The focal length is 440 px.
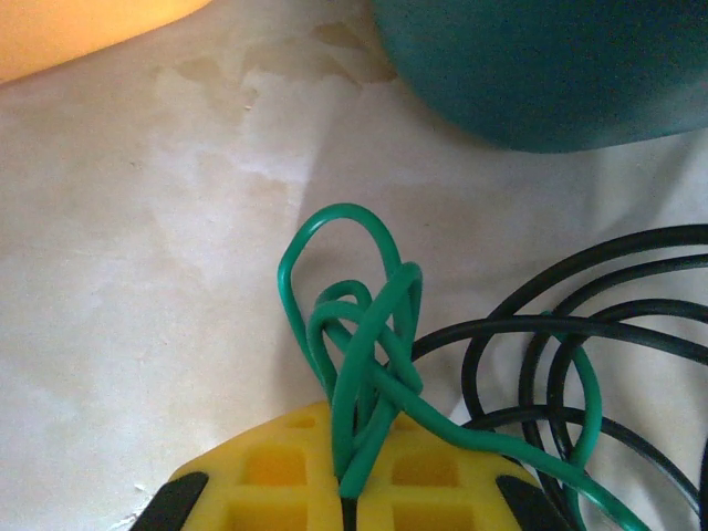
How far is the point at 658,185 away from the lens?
4.51 inches

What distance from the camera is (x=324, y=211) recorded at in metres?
0.096

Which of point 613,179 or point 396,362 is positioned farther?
point 613,179

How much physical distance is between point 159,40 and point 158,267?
0.059 metres

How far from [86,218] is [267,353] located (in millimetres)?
52

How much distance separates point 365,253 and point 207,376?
0.045 m

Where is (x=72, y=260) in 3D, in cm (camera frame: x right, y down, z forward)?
(-6.2, -0.2, 9.7)

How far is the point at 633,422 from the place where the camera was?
101mm

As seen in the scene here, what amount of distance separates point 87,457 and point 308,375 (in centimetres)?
4.8

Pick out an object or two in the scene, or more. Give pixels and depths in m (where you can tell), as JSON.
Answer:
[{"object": "knotted green cable", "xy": [356, 321]}, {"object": "teal tray", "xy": [554, 65]}, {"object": "black cable", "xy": [575, 328]}, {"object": "bench", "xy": [166, 221], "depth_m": 0.101}]

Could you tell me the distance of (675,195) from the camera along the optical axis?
0.375 feet

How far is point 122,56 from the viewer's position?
0.108 meters

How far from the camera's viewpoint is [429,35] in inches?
3.13

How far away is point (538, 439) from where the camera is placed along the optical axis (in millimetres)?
96

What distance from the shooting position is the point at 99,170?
102 millimetres

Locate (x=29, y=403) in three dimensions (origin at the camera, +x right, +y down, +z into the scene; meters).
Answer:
(-0.067, 0.028, 0.091)

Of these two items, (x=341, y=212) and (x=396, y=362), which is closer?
(x=396, y=362)

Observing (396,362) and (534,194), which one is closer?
(396,362)
